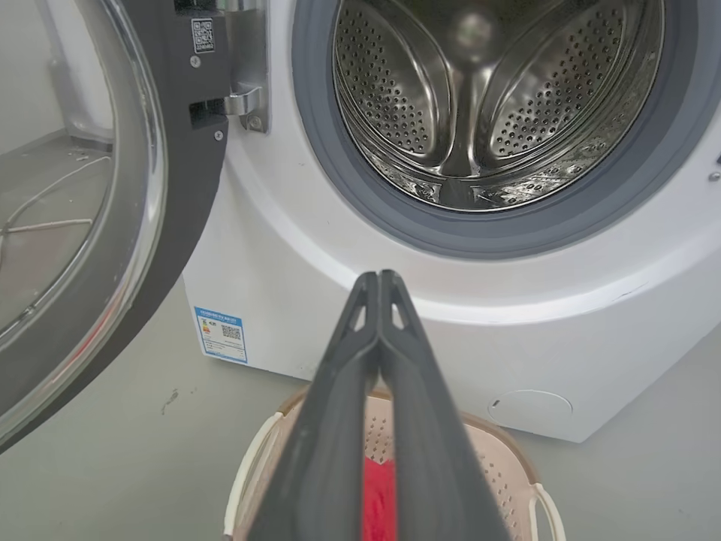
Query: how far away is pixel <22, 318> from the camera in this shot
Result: 24.5 cm
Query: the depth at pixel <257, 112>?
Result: 34.4 cm
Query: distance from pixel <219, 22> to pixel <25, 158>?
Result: 14.9 cm
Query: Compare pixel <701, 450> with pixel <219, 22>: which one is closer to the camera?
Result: pixel <219, 22>
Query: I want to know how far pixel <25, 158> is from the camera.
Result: 21.5 cm
